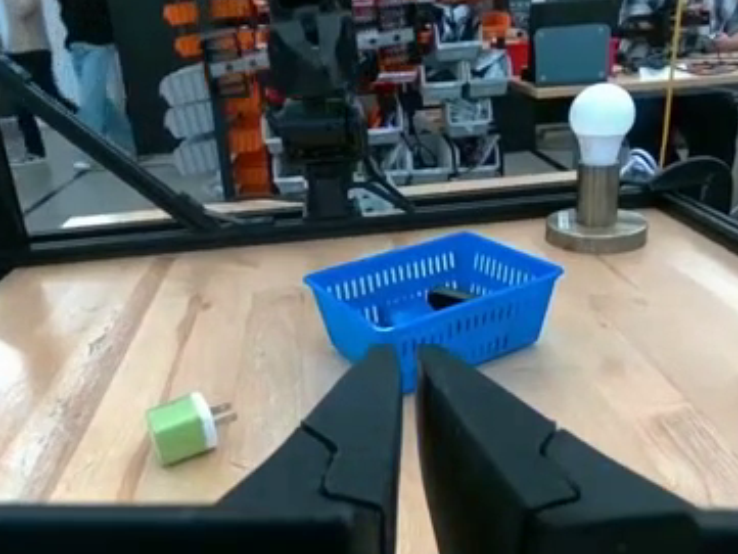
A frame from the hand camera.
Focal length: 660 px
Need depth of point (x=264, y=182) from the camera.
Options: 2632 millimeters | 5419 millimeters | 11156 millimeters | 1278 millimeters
2632 millimeters

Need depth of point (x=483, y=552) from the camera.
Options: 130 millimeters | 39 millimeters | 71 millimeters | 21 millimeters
71 millimeters

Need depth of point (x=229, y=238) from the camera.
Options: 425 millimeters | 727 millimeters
727 millimeters

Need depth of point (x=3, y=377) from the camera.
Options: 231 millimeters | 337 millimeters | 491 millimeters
491 millimeters

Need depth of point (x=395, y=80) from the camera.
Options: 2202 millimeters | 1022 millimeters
2202 millimeters

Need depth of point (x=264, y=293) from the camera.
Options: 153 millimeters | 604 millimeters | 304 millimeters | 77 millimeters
604 millimeters

